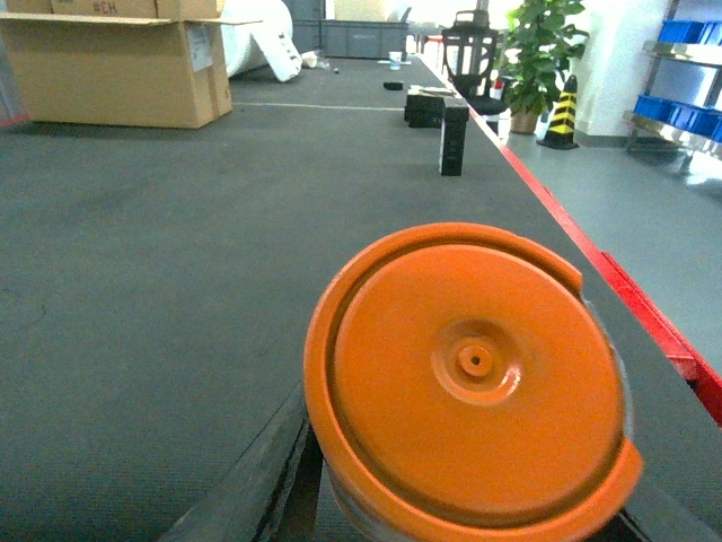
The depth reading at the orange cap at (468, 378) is 0.07 meters.
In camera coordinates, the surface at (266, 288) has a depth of 0.53 meters.
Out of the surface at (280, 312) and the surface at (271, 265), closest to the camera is the surface at (280, 312).
